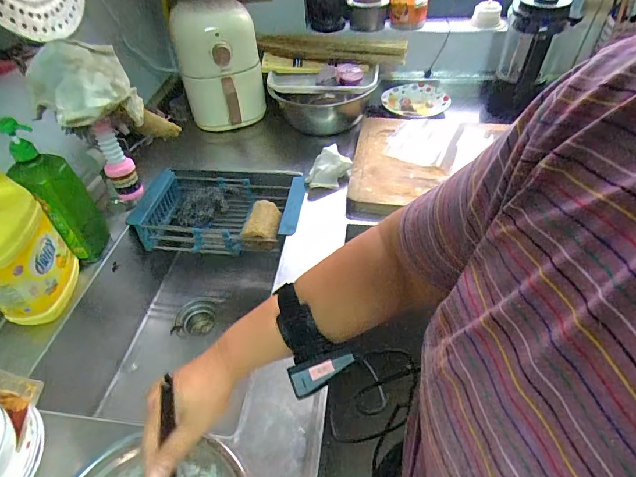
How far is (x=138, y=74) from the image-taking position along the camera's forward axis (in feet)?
3.508

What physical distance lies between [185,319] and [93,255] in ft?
0.878

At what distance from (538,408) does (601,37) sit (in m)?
1.076

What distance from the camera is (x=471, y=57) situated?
1.149 m

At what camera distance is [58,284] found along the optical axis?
663mm

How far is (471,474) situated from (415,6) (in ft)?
3.852

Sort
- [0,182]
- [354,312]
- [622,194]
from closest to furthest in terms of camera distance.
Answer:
[622,194]
[354,312]
[0,182]

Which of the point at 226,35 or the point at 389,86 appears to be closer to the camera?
the point at 226,35

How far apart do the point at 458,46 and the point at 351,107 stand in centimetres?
39.4

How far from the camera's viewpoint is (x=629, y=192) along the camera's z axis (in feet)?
0.553

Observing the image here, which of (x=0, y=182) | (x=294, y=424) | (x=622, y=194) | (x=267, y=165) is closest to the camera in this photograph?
(x=622, y=194)

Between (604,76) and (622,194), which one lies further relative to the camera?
(604,76)

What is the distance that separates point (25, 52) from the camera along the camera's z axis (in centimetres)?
58.9

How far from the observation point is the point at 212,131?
3.751ft

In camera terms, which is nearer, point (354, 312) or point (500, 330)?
point (500, 330)

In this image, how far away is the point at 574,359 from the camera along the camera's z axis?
0.557 ft

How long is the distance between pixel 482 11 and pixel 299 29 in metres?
0.733

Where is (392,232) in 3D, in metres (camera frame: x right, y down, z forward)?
(0.075, -0.006, 0.397)

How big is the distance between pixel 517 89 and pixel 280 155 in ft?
2.132

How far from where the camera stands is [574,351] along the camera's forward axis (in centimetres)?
17.1

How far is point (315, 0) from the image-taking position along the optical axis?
1120mm

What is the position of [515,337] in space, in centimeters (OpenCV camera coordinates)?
(9.9, 5.0, 19.8)

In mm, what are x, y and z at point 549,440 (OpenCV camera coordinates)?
(102, 89, 175)
